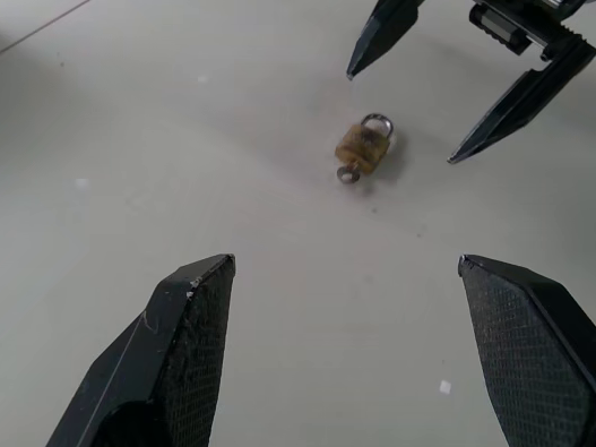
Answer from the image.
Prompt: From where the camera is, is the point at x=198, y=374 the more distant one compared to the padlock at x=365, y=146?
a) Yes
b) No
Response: b)

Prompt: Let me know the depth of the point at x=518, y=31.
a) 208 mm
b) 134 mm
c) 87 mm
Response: a)

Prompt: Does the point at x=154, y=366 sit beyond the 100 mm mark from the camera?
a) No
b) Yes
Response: a)

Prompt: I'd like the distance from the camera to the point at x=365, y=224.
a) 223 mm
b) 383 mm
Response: a)

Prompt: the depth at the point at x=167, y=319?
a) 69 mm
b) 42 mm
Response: a)

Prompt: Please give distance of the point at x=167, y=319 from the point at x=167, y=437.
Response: 17 mm

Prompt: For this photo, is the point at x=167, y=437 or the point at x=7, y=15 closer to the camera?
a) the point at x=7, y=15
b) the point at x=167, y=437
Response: b)

